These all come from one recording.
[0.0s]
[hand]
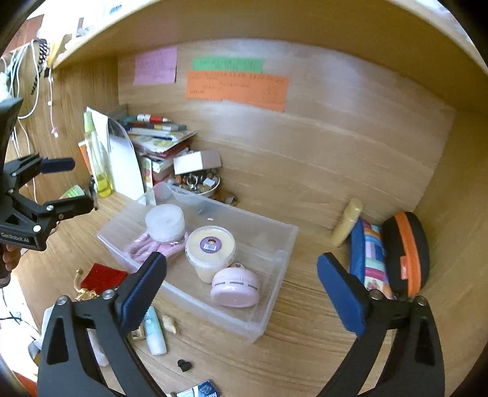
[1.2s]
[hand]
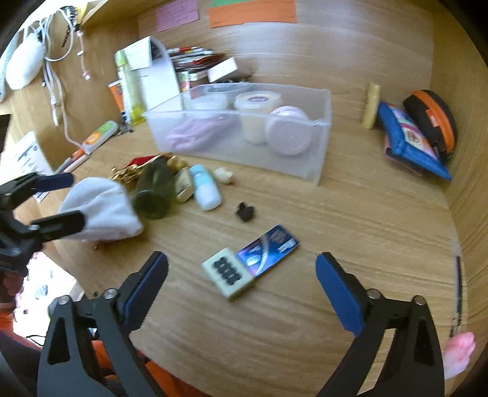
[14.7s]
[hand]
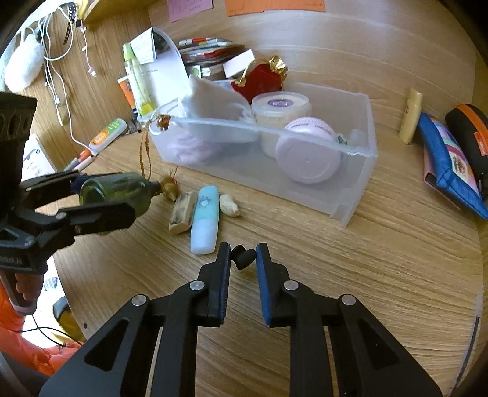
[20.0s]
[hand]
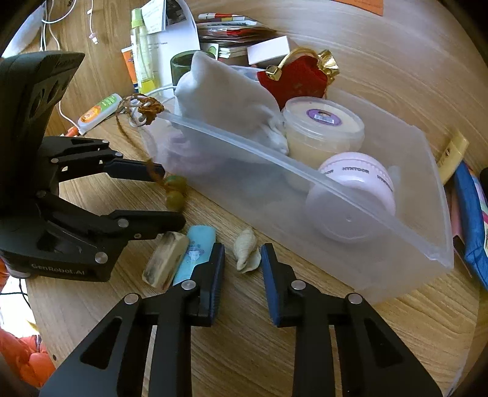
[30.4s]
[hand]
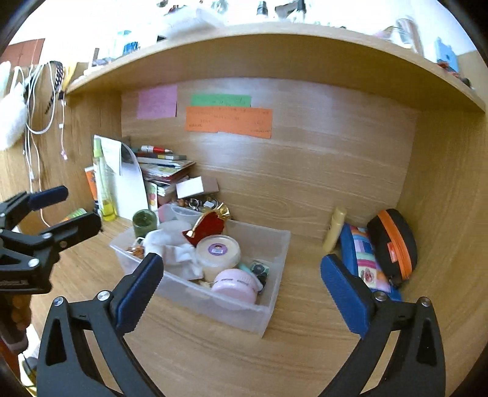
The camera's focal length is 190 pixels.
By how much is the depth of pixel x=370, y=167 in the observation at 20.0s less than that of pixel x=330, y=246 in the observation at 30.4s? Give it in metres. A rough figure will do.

0.28 meters

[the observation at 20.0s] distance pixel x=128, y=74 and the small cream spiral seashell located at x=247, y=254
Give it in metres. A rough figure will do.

0.46 meters

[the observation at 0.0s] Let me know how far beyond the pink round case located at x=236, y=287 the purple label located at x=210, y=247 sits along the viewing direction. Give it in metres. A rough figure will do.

0.04 meters

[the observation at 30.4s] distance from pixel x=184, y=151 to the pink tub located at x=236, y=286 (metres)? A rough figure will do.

0.36 meters

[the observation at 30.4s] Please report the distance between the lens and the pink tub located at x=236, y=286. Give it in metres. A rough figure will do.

0.22 meters

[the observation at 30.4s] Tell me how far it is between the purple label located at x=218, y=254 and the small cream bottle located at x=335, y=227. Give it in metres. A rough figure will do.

0.24 meters

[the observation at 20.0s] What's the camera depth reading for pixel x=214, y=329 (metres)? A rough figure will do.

0.10 meters

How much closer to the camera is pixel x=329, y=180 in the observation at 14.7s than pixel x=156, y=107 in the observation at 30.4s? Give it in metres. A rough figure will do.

0.29 meters

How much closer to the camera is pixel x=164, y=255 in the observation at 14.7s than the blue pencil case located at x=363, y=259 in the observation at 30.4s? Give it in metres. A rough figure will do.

0.11 meters

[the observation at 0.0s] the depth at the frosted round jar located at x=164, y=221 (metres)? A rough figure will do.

0.28 meters

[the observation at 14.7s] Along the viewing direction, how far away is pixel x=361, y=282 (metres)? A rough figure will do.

0.11 meters

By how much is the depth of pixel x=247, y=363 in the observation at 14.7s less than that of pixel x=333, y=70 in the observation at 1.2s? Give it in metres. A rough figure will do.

0.20 meters

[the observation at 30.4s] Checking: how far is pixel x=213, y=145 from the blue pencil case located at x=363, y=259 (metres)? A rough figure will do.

0.39 meters

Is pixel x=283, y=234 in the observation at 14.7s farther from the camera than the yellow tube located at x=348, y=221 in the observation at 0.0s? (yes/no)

No

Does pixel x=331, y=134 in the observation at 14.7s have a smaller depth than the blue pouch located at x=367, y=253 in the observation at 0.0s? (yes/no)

Yes

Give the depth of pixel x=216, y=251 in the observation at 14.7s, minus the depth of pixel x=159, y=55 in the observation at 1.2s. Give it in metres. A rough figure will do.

-0.13 meters

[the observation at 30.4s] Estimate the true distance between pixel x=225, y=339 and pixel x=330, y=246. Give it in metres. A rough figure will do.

0.28 meters

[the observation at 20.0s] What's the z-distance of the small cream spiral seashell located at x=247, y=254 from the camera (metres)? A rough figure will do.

0.12 meters

